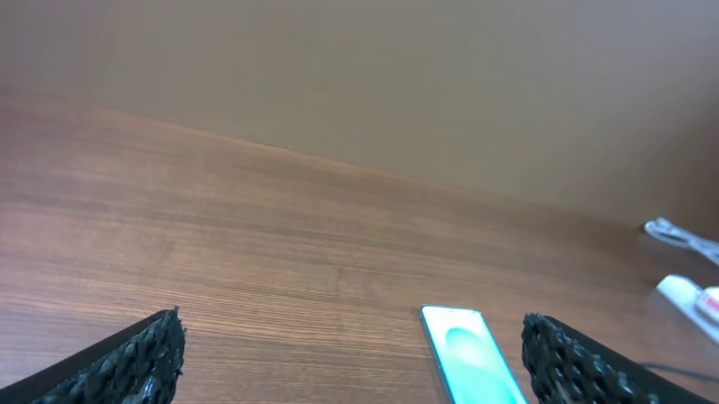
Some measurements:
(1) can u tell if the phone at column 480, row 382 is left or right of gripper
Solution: right
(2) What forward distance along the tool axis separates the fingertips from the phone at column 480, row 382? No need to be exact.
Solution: ~14 centimeters
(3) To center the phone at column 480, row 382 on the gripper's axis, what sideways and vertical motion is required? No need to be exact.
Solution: 10 centimeters to the right, then 20 centimeters down
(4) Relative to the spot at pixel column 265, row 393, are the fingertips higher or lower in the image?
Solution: higher
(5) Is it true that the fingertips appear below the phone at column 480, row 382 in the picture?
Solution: no
